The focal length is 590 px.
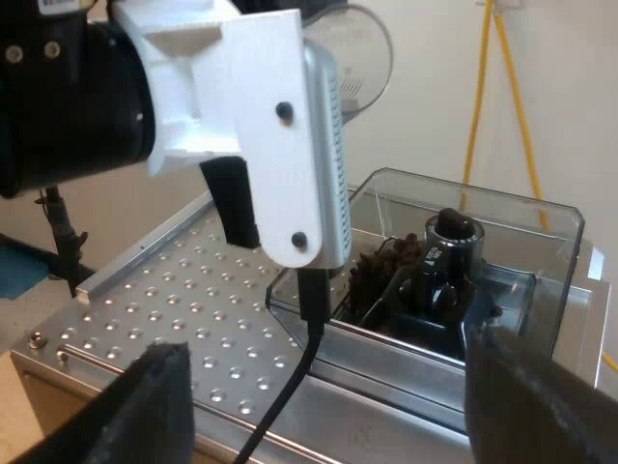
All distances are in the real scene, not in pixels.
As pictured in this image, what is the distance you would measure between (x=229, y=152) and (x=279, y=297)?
106 mm

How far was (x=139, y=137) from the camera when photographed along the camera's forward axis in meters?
0.223

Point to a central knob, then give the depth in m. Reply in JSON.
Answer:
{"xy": [452, 237], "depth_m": 0.351}

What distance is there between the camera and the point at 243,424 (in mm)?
299

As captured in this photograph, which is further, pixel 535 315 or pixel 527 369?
pixel 535 315

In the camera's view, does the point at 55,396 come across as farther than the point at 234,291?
No

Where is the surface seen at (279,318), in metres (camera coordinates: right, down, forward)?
(-0.019, 0.038, 0.294)

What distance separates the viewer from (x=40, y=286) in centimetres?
220.5

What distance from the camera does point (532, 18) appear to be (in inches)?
37.10

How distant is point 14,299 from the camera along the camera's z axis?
84.44 inches

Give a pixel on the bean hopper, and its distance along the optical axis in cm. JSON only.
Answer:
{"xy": [502, 217], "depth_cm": 38.2}

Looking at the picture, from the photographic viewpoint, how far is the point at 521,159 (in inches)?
42.06

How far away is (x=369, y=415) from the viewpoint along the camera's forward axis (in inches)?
12.02

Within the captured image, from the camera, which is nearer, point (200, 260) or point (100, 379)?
point (100, 379)

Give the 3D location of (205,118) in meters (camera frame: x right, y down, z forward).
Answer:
(-0.042, -0.046, 0.220)

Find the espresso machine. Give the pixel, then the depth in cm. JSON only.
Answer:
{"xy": [174, 300], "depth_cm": 38.9}

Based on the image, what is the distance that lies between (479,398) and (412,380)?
0.181m

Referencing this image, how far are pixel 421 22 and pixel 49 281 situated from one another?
69.46 inches

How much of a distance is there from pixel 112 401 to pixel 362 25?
0.848ft

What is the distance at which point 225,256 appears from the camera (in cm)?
42.5
